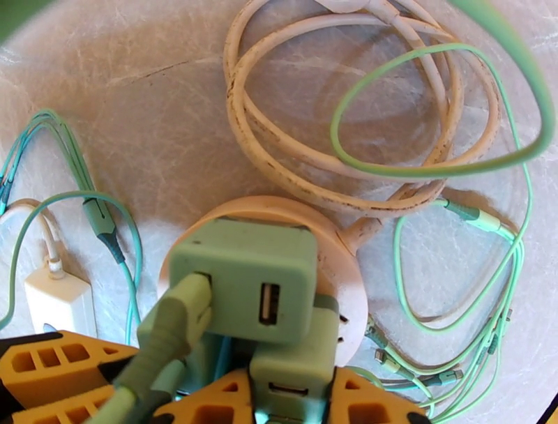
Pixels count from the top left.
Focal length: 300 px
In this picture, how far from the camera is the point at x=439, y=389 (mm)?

~183mm

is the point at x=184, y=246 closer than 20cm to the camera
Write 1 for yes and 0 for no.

1

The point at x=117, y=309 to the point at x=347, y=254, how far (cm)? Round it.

~15cm

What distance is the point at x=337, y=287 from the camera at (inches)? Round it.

~4in

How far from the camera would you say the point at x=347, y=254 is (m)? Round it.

~0.11m

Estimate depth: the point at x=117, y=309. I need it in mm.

~162mm

